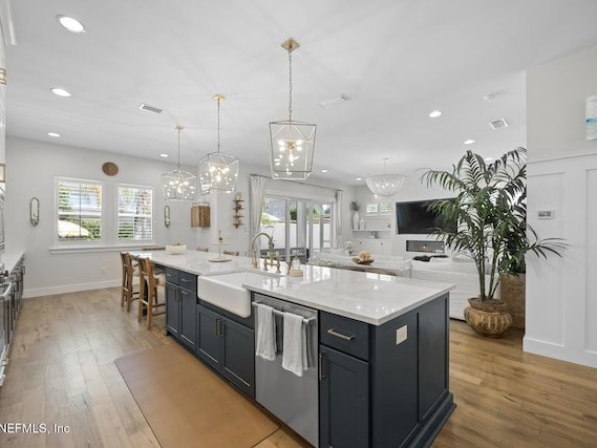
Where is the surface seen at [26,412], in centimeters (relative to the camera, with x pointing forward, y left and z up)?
(194, 192, -133)

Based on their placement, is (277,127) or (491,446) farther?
(277,127)

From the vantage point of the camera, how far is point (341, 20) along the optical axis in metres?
2.11

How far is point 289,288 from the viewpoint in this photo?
192 cm

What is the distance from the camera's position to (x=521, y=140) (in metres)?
5.06

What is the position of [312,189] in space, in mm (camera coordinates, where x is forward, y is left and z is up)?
(8864, -417, 1089)

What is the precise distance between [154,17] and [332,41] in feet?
4.48

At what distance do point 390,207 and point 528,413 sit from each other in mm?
7958

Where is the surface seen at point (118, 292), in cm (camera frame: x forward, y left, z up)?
(544, 354, -133)

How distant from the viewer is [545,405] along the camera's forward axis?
2091mm

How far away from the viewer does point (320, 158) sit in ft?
21.2

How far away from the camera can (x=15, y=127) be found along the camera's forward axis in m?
4.32

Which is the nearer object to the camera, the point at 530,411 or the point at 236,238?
the point at 530,411

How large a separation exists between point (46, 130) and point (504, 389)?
6737 millimetres

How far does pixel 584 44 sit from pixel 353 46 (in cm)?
204

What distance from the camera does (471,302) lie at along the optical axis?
134 inches

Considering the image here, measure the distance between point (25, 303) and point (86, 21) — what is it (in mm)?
4811

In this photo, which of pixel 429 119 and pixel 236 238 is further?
pixel 236 238

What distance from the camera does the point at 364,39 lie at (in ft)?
7.61

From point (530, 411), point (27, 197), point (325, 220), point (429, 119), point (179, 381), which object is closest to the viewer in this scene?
point (530, 411)

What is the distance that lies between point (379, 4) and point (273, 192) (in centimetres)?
593

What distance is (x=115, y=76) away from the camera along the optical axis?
2.85 meters

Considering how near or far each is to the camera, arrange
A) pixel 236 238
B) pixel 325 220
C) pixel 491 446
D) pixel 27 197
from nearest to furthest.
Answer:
pixel 491 446 < pixel 27 197 < pixel 236 238 < pixel 325 220
